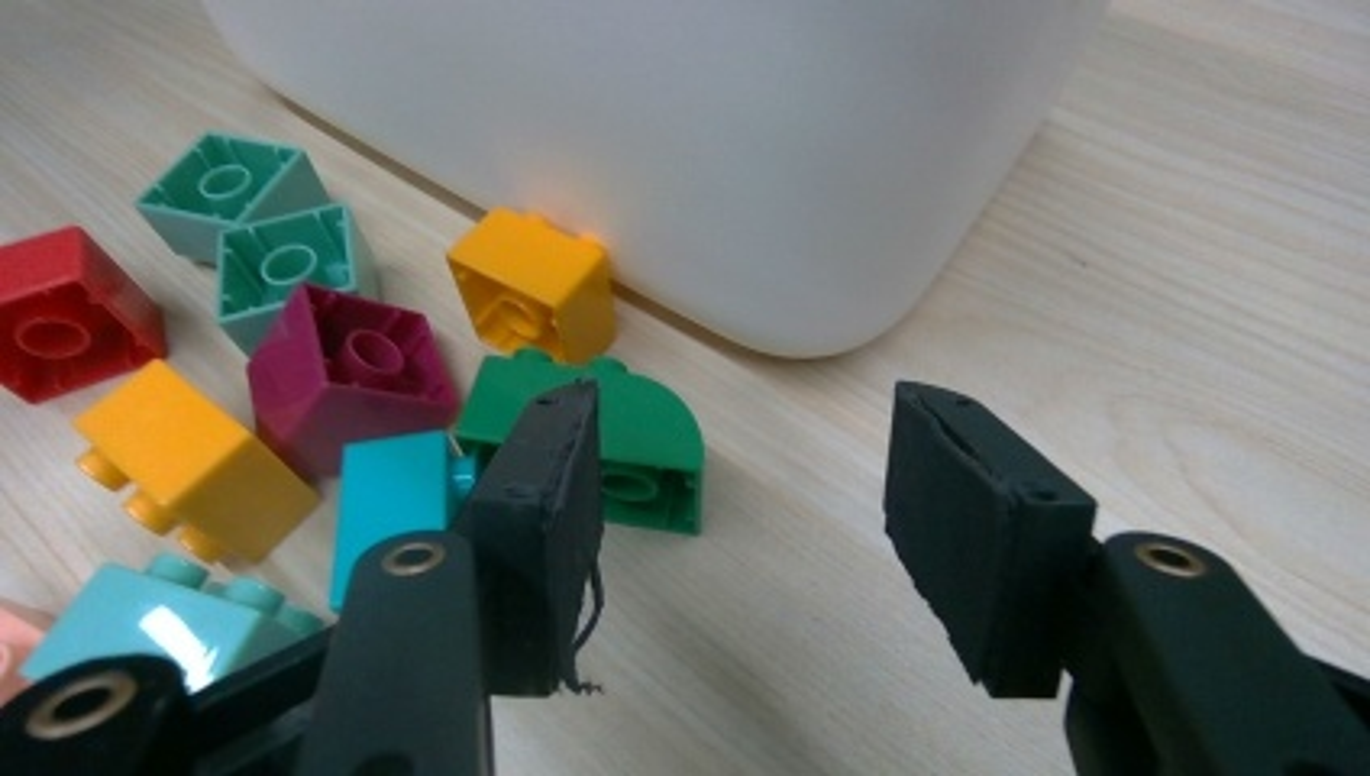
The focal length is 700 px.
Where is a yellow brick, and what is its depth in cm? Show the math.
Pixel: (195, 460)
Edges: (107, 394), (272, 548)
Span in pixels = √((272 − 107)² + (548 − 394)²) = 226 px
Physical span ≈ 4.4 cm
Depth = focal length × physical span / span in pixels = 700 × 4.4 / 226 = 13.6 cm
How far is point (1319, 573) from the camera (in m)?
0.15
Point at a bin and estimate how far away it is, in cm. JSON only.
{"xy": [676, 127], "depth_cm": 12.4}
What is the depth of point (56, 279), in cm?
15.4
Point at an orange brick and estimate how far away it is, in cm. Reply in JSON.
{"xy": [534, 282], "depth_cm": 15.4}
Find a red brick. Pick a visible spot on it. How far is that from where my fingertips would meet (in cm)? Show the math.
Where the fingertips would meet: at (739, 428), depth ≈ 11.2 cm
Red brick: at (66, 318), depth ≈ 16.2 cm
Ahead = object depth − fingertip depth = 16.2 − 11.2 = 5.0 cm
Right of the fingertips ≈ -15.2 cm
Down from the fingertips ≈ -2.2 cm
Straight-line distance = √(ahead² + right² + down²) = √(5.0² + (-15.2)² + (-2.2)²) = 16.2 cm
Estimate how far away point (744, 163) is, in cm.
12.2
